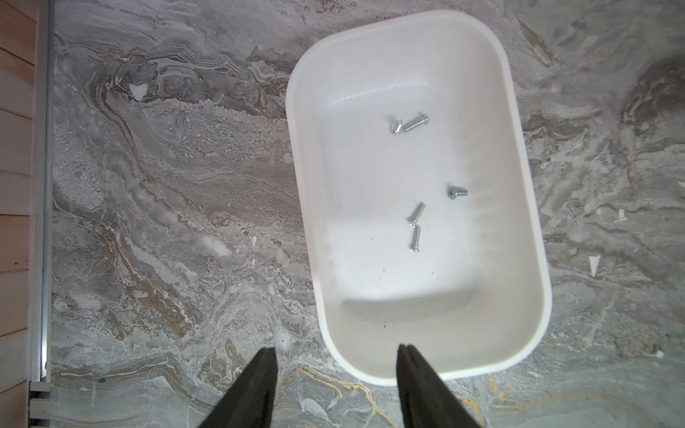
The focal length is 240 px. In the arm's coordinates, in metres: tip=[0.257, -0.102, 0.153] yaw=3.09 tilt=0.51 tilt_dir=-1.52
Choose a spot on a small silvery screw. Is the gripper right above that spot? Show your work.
Small silvery screw: pixel (417, 228)
Where the gripper would land: (344, 281)
Offset right in the picture: about 0.069 m
Offset up in the picture: about 0.047 m
Picture right, in the arm's axes = (cos(yaw), sin(yaw)) = (cos(3.09), sin(3.09)) = (-0.999, 0.052)
Picture up, in the arm's axes = (-sin(yaw), cos(yaw)) = (-0.052, -0.999)
Move = offset right * picture right + offset up * picture up = 0.069 * (-0.999, 0.052) + 0.047 * (-0.052, -0.999) = (-0.071, -0.043) m
New position = tip + move = (0.257, -0.102) + (-0.071, -0.043) = (0.186, -0.145) m
Length of the move = sqrt((-0.071)^2 + (-0.043)^2) = 0.083 m
Lined up (within 0.02 m)? 0.083 >= 0.02, so no
